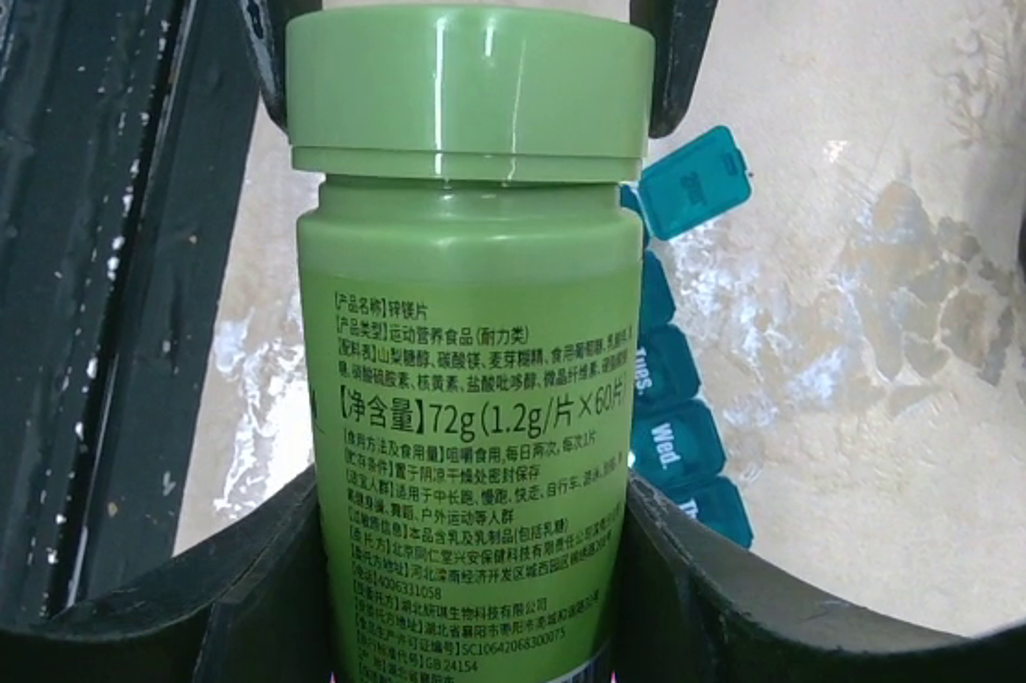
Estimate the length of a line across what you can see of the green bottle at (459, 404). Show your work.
Actual span ≈ 4.5 cm
Edges: (312, 404), (630, 404)
Span in pixels = 630 - 312 = 318 px
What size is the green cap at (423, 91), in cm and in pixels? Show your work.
Actual span ≈ 4.7 cm
Edges: (288, 88), (649, 97)
Span in pixels = sqrt((649 - 288)^2 + (97 - 88)^2) = 361 px
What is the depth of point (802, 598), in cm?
8.1
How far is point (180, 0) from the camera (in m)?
0.30
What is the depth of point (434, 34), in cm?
7.9
